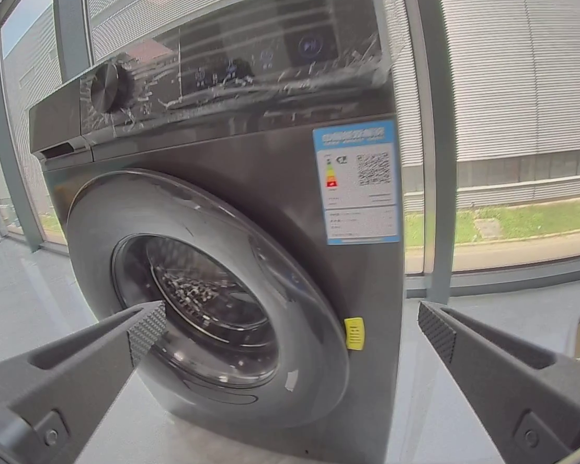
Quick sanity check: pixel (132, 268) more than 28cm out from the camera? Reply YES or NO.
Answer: YES.
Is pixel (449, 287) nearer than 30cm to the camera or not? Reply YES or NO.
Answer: NO.
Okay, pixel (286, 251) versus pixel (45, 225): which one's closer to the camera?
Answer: pixel (286, 251)
